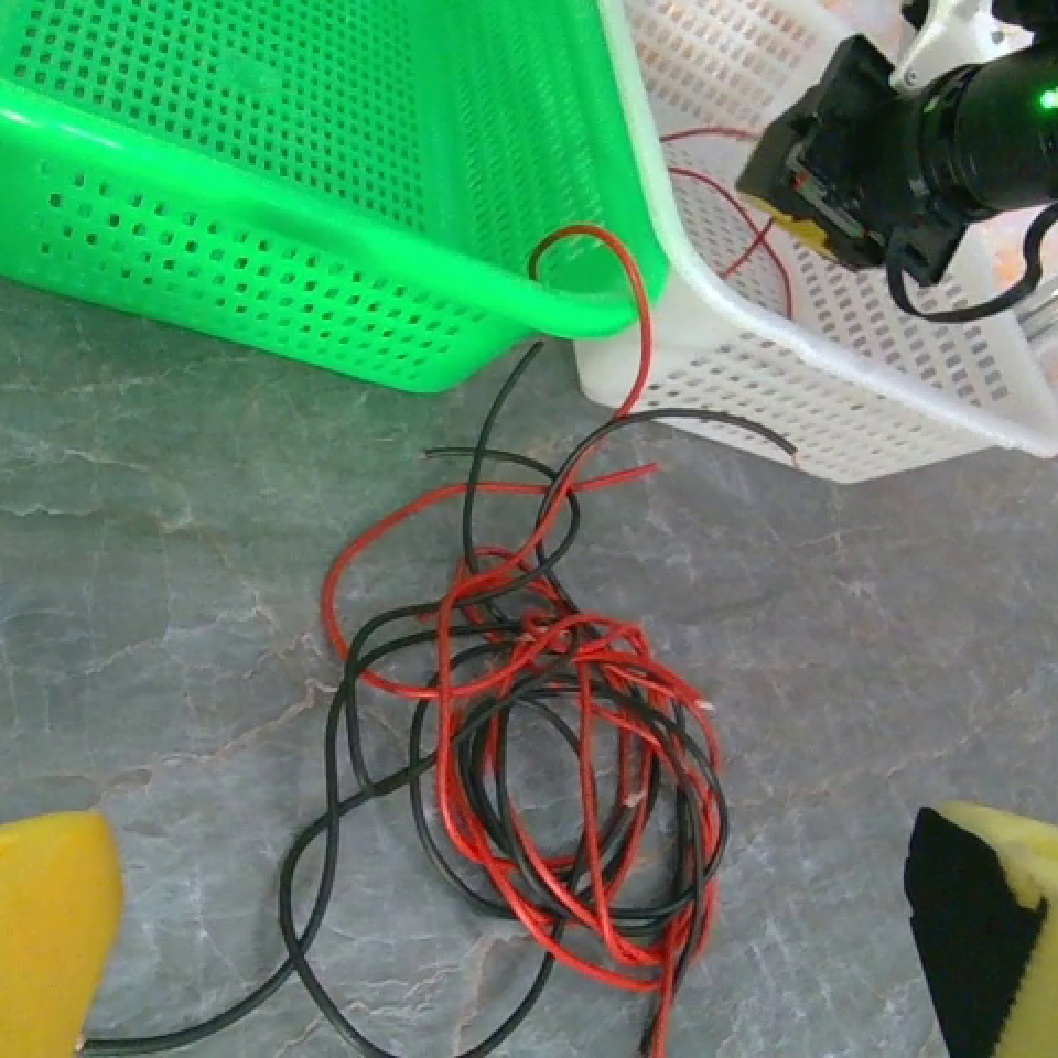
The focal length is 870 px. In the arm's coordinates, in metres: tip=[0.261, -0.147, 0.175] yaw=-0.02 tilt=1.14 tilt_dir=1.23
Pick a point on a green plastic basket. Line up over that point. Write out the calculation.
Green plastic basket: at (78, 133)
Going straight down, the gripper lands at: (138, 990)
Error right in the picture ≈ -0.072 m
Error up in the picture ≈ 0.163 m
Picture right, in the arm's axes = (cos(yaw), sin(yaw)) = (cos(-0.02), sin(-0.02)) = (1.000, -0.020)
Picture up, in the arm's axes = (-sin(yaw), cos(yaw)) = (0.020, 1.000)
Move = error right · picture right + error up · picture up = -0.072 · (1.000, -0.020) + 0.163 · (0.020, 1.000) = (-0.069, 0.164) m
Goal = tip + move = (0.261, -0.147) + (-0.069, 0.164) = (0.192, 0.017) m
Distance to move = √((-0.069)² + 0.164²) = 0.178 m
Lined up before the move (within 0.02 m)? 0.178 ≥ 0.02, so no
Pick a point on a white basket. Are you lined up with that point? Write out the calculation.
White basket: at (876, 391)
Going straight down, the gripper lands at: (138, 990)
Error right in the picture ≈ 0.211 m
Error up in the picture ≈ 0.213 m
Picture right, in the arm's axes = (cos(yaw), sin(yaw)) = (cos(-0.02), sin(-0.02)) = (1.000, -0.020)
Picture up, in the arm's axes = (-sin(yaw), cos(yaw)) = (0.020, 1.000)
Move = error right · picture right + error up · picture up = 0.211 · (1.000, -0.020) + 0.213 · (0.020, 1.000) = (0.215, 0.209) m
Goal = tip + move = (0.261, -0.147) + (0.215, 0.209) = (0.476, 0.062) m
Distance to move = √(0.215² + 0.209²) = 0.300 m
Lined up (within 0.02 m)? 0.300 ≥ 0.02, so no
